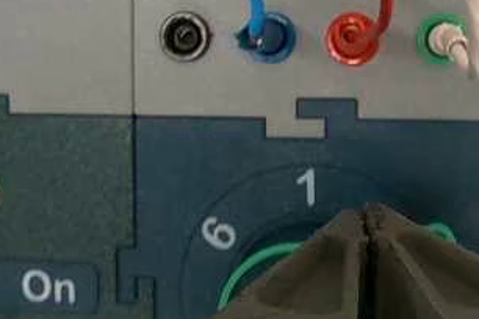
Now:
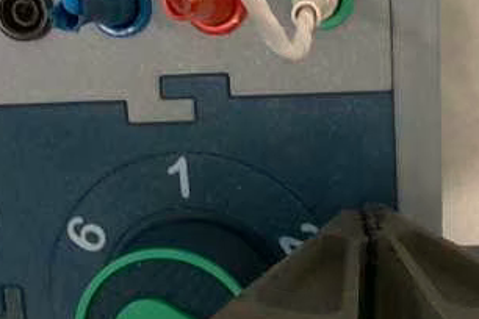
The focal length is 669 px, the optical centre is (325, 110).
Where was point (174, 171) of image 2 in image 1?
[302, 181]
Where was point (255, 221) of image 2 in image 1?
hidden
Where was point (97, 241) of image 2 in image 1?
[228, 240]
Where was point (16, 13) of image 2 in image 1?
[177, 37]
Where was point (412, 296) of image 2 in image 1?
on the gripper
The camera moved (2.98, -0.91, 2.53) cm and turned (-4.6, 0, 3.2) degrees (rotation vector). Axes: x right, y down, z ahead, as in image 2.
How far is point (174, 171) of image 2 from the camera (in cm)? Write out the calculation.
Same point in image 1: (302, 181)
Lens distortion: small
Corrected for the turn = (302, 181) rotated by (4.6, 0, -3.2) degrees = (305, 128)
Disparity in x = 305 - 174 = 131 px
Pixels from centre = 305 - 325 = -20 px
Depth = (focal length × move right - pixels from centre × move ahead) / disparity = (669 × 2.98 - (-20) × 2.53) / 131 = (1993.62 - (-50.6)) / 131 = 2044.22 / 131 = 15.6 cm
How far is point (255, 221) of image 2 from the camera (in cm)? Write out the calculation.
Same point in image 1: hidden, so can't triangulate
Depth by eye ≈ 15.6 cm
